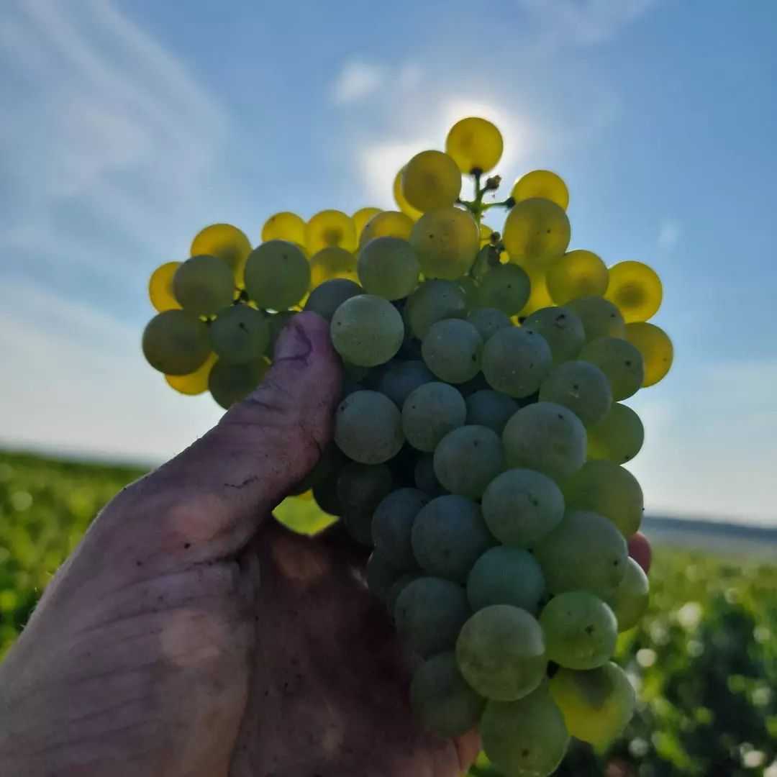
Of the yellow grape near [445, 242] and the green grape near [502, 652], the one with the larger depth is the yellow grape.
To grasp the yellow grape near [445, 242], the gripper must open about 14 mm.
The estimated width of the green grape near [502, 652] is 15 mm.
